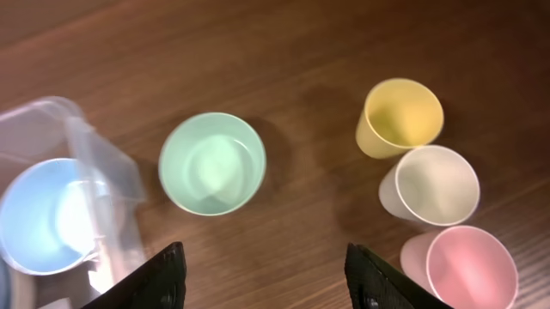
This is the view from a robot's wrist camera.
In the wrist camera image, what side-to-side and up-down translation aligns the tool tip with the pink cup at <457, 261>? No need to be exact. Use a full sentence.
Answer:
Relative to where the gripper currently aims, the pink cup at <457, 261> lies 0.20 metres right and 0.16 metres down.
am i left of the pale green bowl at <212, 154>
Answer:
no
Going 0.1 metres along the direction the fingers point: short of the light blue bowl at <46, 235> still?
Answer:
yes
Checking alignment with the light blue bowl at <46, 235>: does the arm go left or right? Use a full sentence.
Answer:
Horizontally, the light blue bowl at <46, 235> is offset from the gripper to the left.
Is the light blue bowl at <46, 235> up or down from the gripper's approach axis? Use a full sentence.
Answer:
In the gripper's own frame, pointing straight at the light blue bowl at <46, 235> requires the gripper to move down.
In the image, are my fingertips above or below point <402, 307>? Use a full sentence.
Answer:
In the image, the fingertips are above point <402, 307>.
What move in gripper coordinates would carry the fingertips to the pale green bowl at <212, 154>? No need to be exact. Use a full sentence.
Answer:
Measured from the fingertips in the gripper frame, the pale green bowl at <212, 154> lies 0.08 metres left, 0.08 metres down and 0.26 metres forward.
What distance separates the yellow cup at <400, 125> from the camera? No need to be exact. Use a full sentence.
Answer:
The distance from the camera to the yellow cup at <400, 125> is 0.35 metres.
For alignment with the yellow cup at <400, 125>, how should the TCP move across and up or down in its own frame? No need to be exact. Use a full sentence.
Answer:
The sideways and vertical offset from the gripper's axis to the yellow cup at <400, 125> is 0.16 metres right and 0.04 metres down.
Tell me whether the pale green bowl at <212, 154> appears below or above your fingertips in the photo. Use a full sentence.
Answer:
In the photo, the pale green bowl at <212, 154> is above the fingertips.
